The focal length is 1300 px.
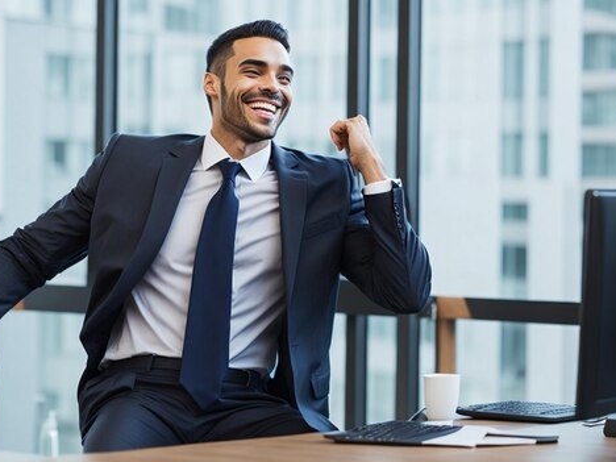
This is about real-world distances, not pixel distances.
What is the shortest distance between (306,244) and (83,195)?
538mm

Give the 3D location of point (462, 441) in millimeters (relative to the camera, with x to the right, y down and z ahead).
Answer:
(249, 339, 2083)

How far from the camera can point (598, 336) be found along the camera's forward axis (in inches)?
75.9

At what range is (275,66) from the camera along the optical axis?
2953 millimetres

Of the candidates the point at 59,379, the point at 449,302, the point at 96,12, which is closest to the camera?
the point at 449,302

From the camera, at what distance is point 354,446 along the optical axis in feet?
6.74

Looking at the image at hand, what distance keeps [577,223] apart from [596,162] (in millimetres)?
190

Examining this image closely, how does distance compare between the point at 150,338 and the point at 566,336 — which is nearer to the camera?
the point at 150,338

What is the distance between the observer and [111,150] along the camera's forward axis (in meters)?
2.99

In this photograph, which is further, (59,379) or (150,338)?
(59,379)

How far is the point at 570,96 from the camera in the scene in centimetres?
387

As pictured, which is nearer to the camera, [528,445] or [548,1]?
[528,445]

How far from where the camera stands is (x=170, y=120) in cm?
447

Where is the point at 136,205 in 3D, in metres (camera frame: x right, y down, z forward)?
(-0.38, -0.06, 2.88)

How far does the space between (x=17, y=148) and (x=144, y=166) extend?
216 cm

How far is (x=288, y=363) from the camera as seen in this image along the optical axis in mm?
2783

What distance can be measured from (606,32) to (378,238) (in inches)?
52.3

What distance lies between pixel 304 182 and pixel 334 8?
3.59ft

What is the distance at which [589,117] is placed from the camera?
12.6 feet

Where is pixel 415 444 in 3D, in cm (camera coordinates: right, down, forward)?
(17, 34, 206)

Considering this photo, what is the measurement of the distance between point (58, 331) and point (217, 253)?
2306mm

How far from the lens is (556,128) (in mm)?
3903

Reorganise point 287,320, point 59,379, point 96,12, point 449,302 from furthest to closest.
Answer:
point 59,379 → point 96,12 → point 449,302 → point 287,320
